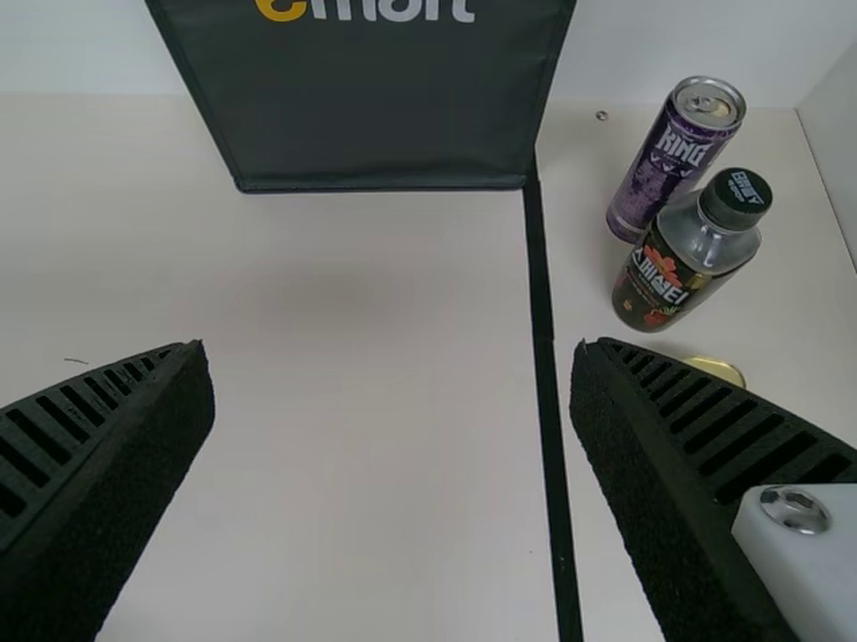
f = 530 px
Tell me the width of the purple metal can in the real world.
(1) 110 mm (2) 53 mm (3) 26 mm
(2) 53 mm

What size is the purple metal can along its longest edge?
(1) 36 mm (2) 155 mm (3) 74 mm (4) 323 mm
(2) 155 mm

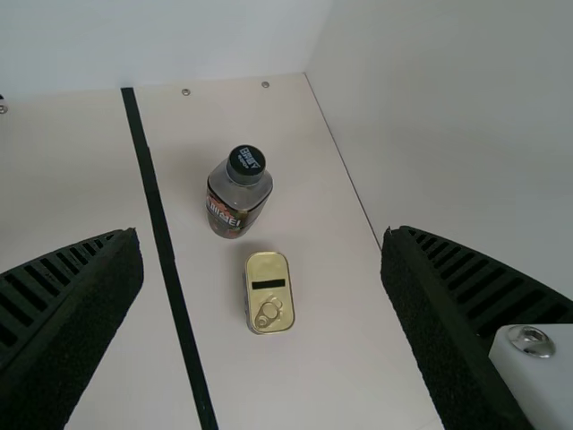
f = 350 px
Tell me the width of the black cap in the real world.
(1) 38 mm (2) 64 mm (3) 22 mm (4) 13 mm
(1) 38 mm

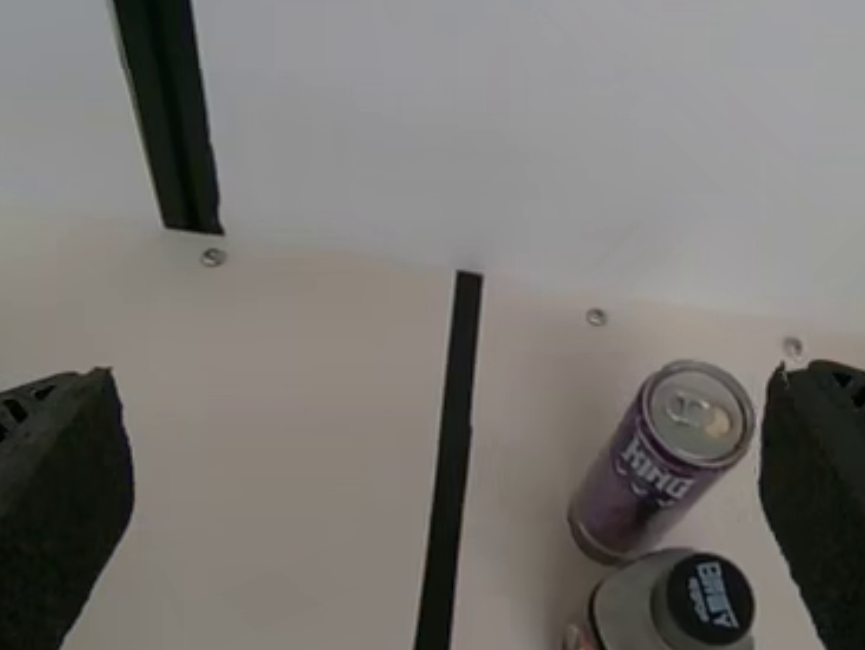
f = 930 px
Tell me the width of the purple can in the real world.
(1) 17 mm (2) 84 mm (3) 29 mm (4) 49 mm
(4) 49 mm

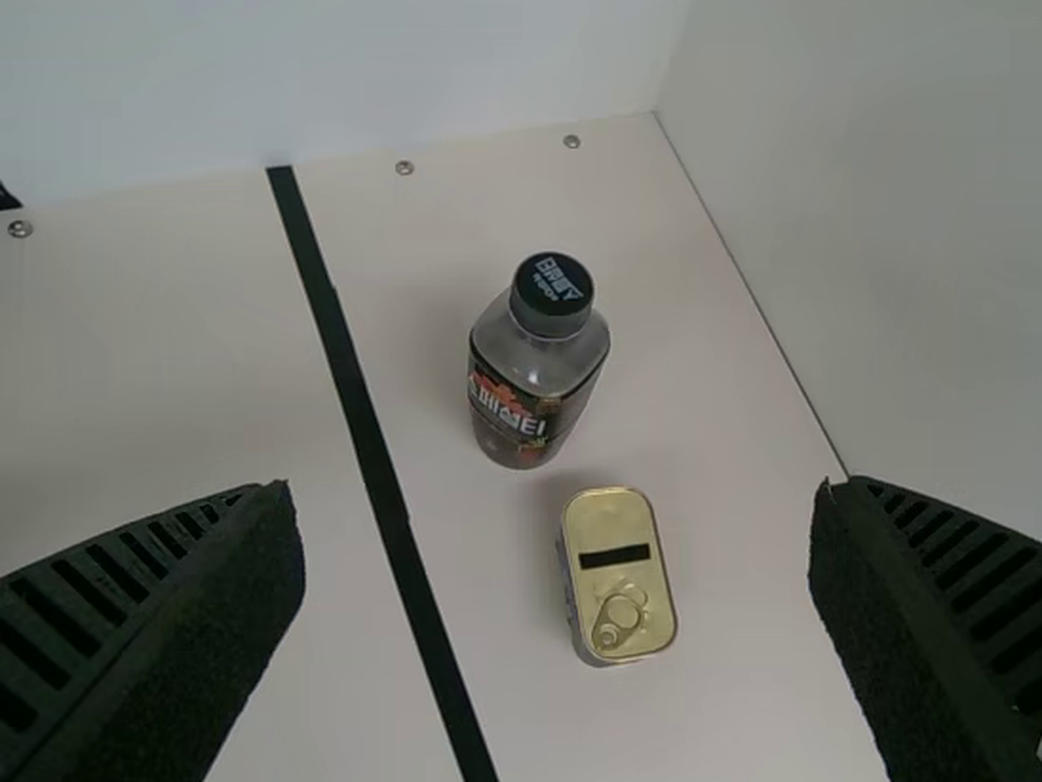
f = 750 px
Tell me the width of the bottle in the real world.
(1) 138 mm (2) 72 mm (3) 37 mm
(2) 72 mm

